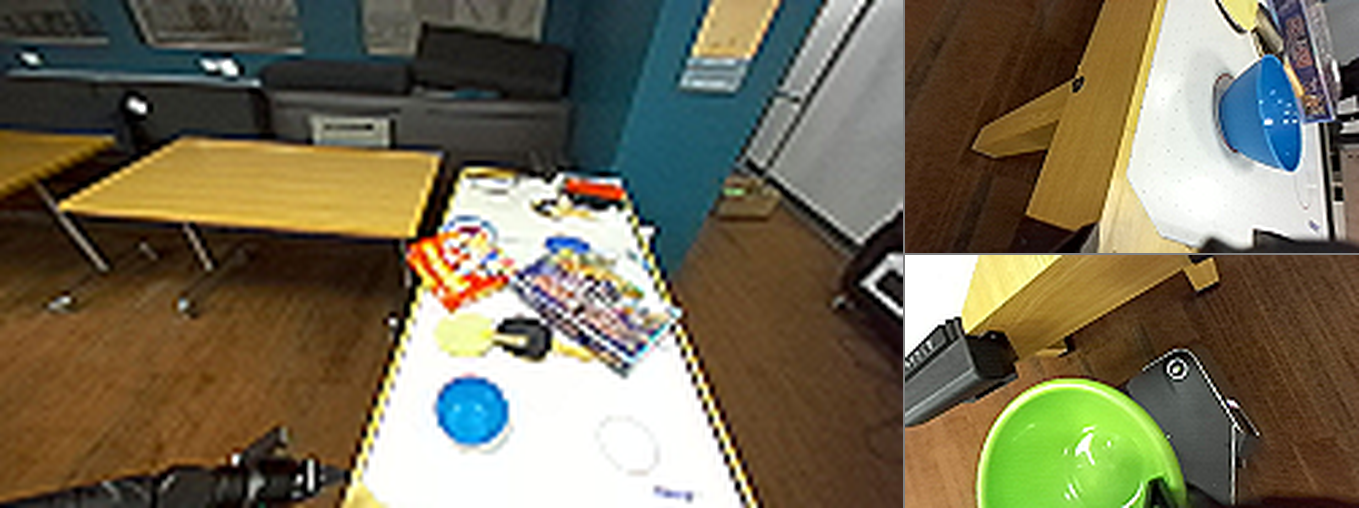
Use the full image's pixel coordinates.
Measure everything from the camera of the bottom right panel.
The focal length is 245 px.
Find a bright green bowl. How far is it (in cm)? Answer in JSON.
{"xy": [1073, 449], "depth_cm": 17.8}
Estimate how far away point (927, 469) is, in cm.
206.7
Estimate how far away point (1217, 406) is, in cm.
62.1
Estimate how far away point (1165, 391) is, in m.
0.692
